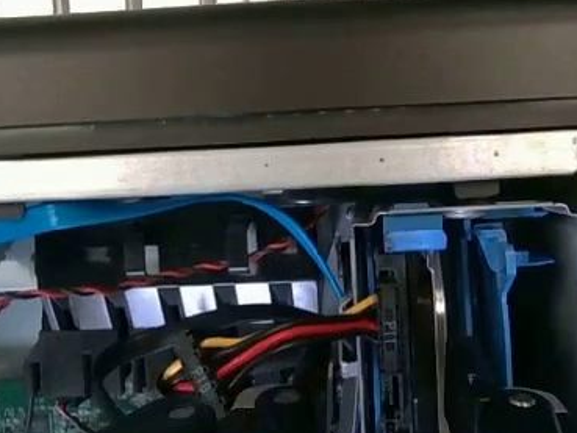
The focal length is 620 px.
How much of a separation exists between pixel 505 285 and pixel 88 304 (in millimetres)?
153

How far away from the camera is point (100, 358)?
9.55 inches

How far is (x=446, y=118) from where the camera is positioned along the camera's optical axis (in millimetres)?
147

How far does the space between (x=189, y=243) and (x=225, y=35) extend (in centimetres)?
9.3

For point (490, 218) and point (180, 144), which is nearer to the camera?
point (180, 144)

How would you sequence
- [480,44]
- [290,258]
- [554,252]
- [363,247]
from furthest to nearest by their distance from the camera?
[290,258]
[554,252]
[363,247]
[480,44]

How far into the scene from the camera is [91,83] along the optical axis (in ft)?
0.51

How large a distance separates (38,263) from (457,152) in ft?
0.54

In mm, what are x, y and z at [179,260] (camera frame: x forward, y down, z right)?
(224, 15, -38)

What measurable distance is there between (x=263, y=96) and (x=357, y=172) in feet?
0.10

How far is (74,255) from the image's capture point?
23.6 centimetres

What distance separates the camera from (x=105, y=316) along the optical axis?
0.24 metres

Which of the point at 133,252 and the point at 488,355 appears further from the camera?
the point at 133,252

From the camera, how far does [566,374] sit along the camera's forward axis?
203mm

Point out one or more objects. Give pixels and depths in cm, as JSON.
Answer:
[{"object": "disk", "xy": [413, 369], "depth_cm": 17.3}]

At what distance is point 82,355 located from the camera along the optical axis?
24.5cm

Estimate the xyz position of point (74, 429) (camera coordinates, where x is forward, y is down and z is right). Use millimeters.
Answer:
(330, 109, -109)

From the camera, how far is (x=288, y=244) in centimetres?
22.3
